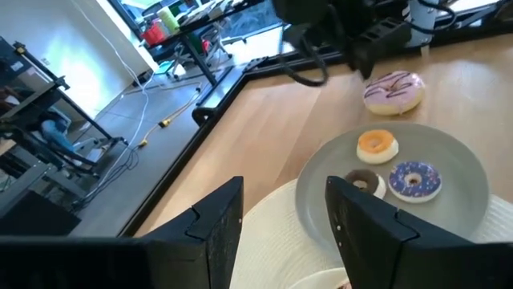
- Which of the pink donut at (394, 92) or the orange mini donut at (378, 144) sits with a smaller gap to the image's upper border?
Options: the pink donut | the orange mini donut
- the pink donut
- Suppose the picture is drawn on a screen starting at its bottom row. Which shows up first, the orange mini donut at (378, 144) or the pink donut at (394, 92)?
Options: the orange mini donut | the pink donut
- the orange mini donut
- Which way does the orange mini donut at (378, 144) travel if it's shoved inward, toward the photo's middle, right or left?
Options: right | left
- left
- To centre the pink donut at (394, 92) in the photo, should the camera be panned left or right?
Options: right | left
- right
